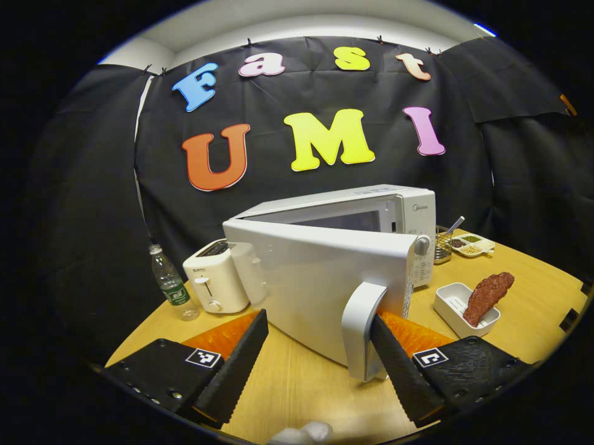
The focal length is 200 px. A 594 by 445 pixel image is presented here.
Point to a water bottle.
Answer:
(172, 283)

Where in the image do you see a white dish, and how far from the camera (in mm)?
[450,306], 221 mm

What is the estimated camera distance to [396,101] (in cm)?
66.2

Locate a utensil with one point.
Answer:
[442, 245]

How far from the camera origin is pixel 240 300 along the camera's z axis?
0.403 m

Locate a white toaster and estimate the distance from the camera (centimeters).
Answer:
(215, 283), 37.9 centimeters

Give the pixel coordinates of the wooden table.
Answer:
[299, 383]

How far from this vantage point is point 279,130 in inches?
28.23

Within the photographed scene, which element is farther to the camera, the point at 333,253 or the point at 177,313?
the point at 177,313

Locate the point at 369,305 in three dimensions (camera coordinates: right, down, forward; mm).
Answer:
(47, 63, 115)

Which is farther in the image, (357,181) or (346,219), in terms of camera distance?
(357,181)

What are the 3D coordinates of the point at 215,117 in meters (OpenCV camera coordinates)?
(-0.371, -0.514, 0.690)

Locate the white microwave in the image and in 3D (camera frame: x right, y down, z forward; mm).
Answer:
(354, 213), at (101, -18, 339)

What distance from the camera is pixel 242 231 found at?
0.848ft

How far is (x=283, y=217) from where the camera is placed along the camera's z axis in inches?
13.31

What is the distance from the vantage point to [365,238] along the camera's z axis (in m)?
0.136

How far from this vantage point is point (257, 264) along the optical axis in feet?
0.829

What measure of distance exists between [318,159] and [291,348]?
71.3 cm

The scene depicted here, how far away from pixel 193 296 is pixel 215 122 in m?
0.758

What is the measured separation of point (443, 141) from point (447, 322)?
86.7 centimetres

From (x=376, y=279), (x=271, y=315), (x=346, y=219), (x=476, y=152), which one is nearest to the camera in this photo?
(x=376, y=279)

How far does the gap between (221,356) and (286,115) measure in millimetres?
857

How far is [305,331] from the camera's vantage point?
0.753ft
